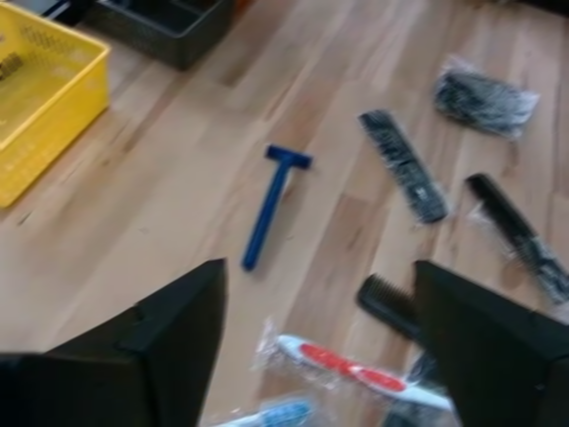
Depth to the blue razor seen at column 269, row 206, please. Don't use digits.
Thirty-one centimetres
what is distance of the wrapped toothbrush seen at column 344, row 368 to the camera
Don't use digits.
Twenty-five centimetres
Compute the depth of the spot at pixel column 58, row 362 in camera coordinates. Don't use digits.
Four centimetres
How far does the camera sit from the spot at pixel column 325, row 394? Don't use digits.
Twenty-five centimetres
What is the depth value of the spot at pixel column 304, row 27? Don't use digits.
Forty-four centimetres
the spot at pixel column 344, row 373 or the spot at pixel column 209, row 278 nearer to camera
The spot at pixel column 209, row 278
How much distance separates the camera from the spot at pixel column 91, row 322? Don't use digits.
Twenty-six centimetres
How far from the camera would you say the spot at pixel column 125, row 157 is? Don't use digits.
Thirty-three centimetres
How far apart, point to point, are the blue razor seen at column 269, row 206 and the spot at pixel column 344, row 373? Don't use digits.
Thirteen centimetres
